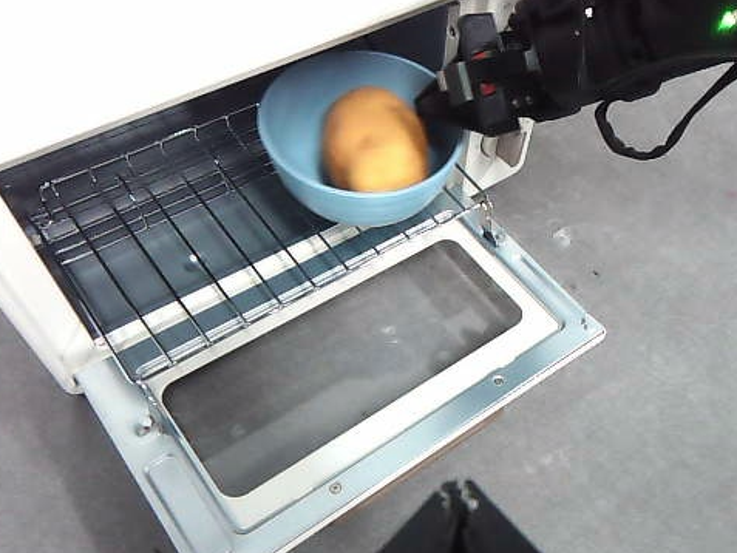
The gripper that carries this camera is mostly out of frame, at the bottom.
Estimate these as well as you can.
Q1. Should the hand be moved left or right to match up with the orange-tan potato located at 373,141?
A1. Left.

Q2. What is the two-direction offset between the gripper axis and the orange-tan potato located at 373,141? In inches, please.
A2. Left 2 in and up 2 in.

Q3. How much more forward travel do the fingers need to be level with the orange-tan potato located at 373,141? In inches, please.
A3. Roughly 14 in.

